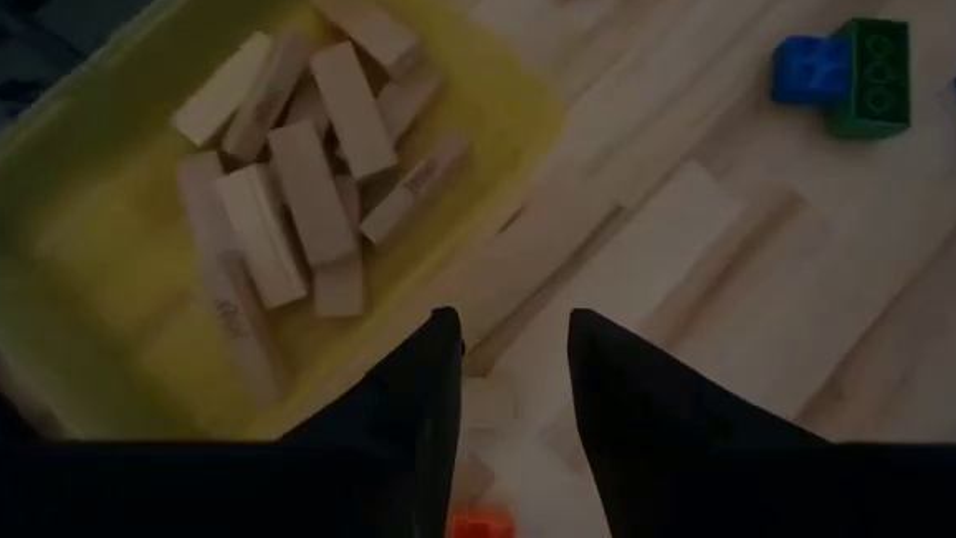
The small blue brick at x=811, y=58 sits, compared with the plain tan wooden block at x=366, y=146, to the right in the photo.
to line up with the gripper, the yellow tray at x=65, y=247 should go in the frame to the right.
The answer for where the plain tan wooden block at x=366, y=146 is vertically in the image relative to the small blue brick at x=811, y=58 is down.
